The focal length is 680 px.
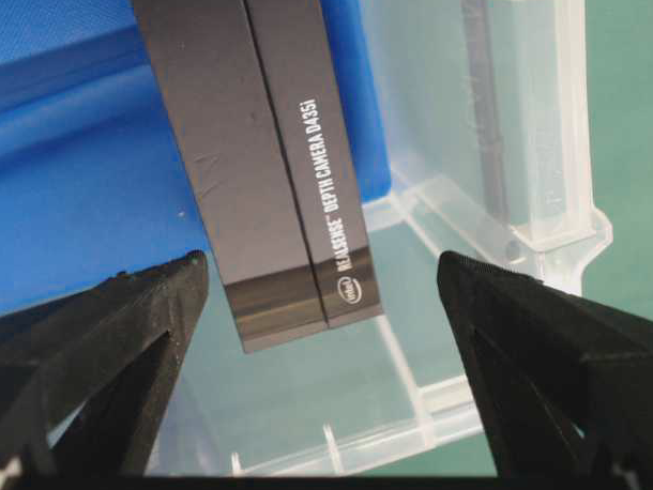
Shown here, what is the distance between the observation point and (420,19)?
0.274 m

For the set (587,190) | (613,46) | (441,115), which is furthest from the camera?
(613,46)

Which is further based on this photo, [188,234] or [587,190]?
[188,234]

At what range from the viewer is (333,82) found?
0.681ft

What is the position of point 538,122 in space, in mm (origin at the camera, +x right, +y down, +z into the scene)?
(58, -33, 186)

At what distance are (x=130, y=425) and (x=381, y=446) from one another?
0.105m

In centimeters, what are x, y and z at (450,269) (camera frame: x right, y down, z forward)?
(2.8, 0.5, 15.6)

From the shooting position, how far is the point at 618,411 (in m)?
0.088

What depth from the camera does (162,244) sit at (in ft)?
1.031

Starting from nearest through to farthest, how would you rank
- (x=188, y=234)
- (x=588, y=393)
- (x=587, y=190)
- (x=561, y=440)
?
(x=588, y=393), (x=561, y=440), (x=587, y=190), (x=188, y=234)

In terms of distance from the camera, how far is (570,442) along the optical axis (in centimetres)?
12.4

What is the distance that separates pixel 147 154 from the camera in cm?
29.6

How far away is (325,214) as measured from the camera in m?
0.225

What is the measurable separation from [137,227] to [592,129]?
0.247m

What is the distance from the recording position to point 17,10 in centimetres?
25.7

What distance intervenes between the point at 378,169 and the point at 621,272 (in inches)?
7.84

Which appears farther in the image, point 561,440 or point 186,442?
point 186,442

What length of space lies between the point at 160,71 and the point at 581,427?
0.151 meters

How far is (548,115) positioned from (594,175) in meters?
0.226

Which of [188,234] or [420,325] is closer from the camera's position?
[420,325]

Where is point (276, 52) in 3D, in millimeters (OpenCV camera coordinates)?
(-15, -57, 200)

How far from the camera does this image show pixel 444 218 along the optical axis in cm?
28.4
